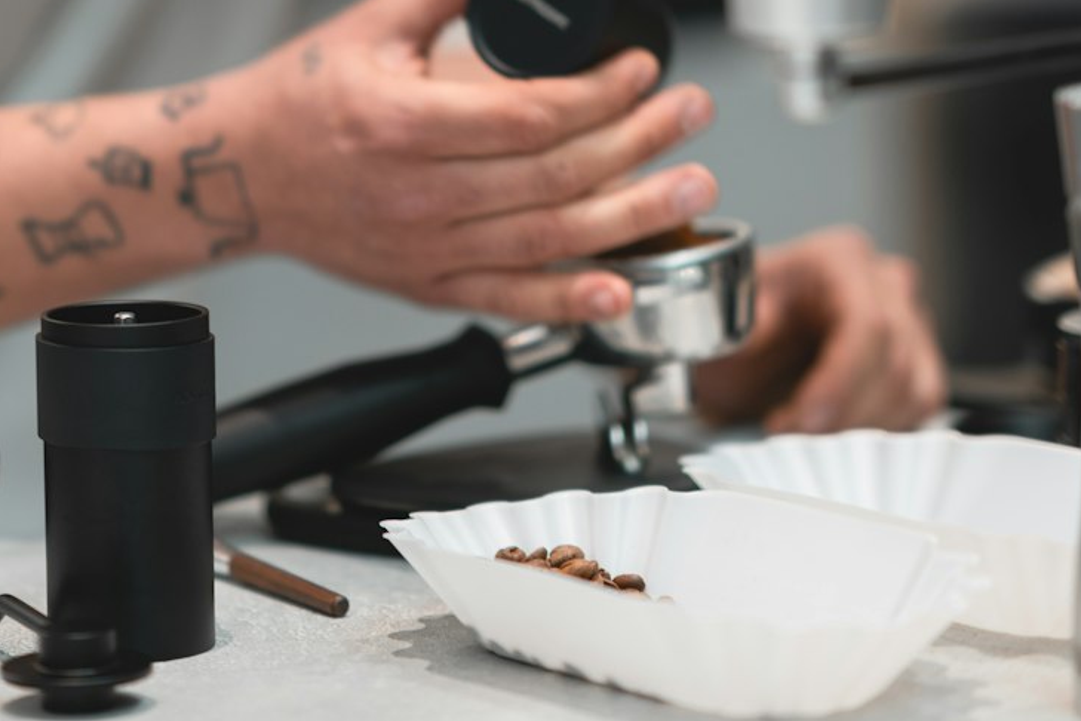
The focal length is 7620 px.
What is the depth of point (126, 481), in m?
2.30
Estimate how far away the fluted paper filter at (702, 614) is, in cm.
228.7
